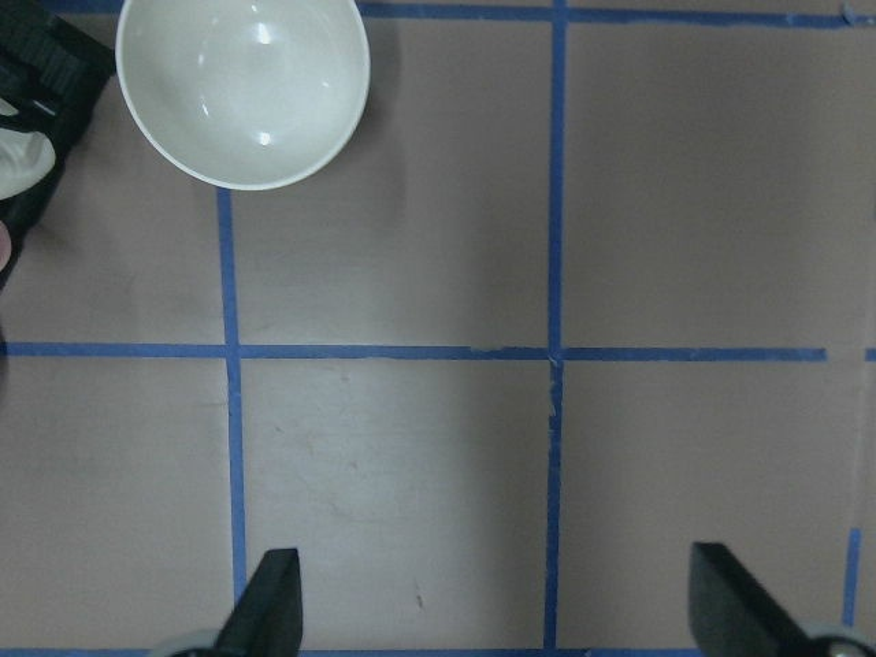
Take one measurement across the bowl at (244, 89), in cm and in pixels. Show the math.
Physical span: about 14.4 cm
Opposite edges: (123, 95), (366, 95)
Span in pixels = 366 - 123 = 243 px
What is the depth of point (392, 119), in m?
0.450
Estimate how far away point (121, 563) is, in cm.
48.2
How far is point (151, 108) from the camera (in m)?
0.394
